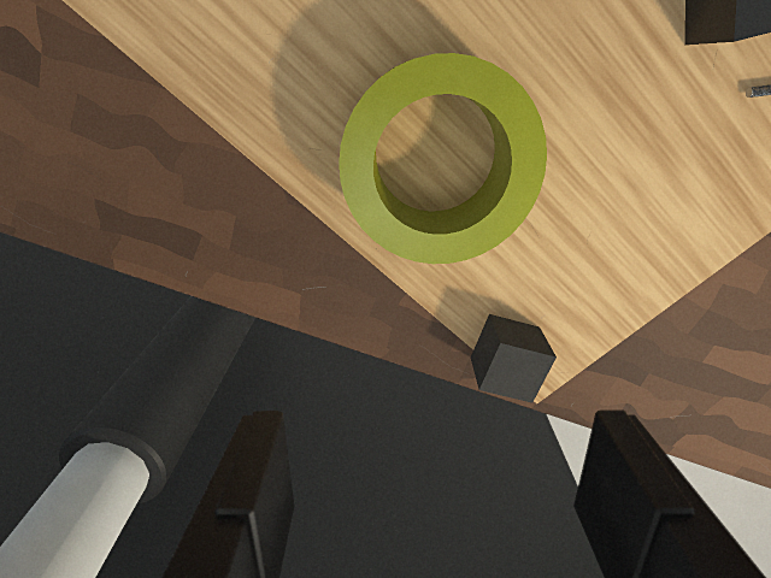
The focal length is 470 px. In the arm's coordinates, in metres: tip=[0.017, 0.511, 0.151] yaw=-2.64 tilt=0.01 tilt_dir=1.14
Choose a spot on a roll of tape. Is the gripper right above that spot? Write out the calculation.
Roll of tape: pixel (490, 200)
Going straight down, the gripper lands at: (406, 187)
Gap right in the image ~ 0.049 m
Gap up in the image ~ 0.000 m
Image right, in the arm's axes = (cos(yaw), sin(yaw)) = (cos(-2.64), sin(-2.64)) = (-0.877, -0.481)
Image up, in the arm's axes = (-sin(yaw), cos(yaw)) = (0.481, -0.877)
Move = gap right * image right + gap up * image up = 0.049 * (-0.877, -0.481) + 0.000 * (0.481, -0.877) = (-0.043, -0.024) m
Goal = tip + move = (0.017, 0.511) + (-0.043, -0.024) = (-0.026, 0.487) m
Length of the move = sqrt((-0.043)**2 + (-0.024)**2) = 0.049 m
Lined up (within 0.02 m)? 0.049 >= 0.02, so no
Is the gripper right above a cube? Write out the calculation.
Cube: pixel (511, 359)
Going straight down, the gripper lands at: (406, 187)
Gap right in the image ~ 0.072 m
Gap up in the image ~ -0.108 m
Image right, in the arm's axes = (cos(yaw), sin(yaw)) = (cos(-2.64), sin(-2.64)) = (-0.877, -0.481)
Image up, in the arm's axes = (-sin(yaw), cos(yaw)) = (0.481, -0.877)
Move = gap right * image right + gap up * image up = 0.072 * (-0.877, -0.481) + (-0.108) * (0.481, -0.877) = (-0.115, 0.060) m
Goal = tip + move = (0.017, 0.511) + (-0.115, 0.060) = (-0.098, 0.571) m
Length of the move = sqrt((-0.115)**2 + 0.060**2) = 0.130 m
Lined up (within 0.02 m)? 0.130 >= 0.02, so no
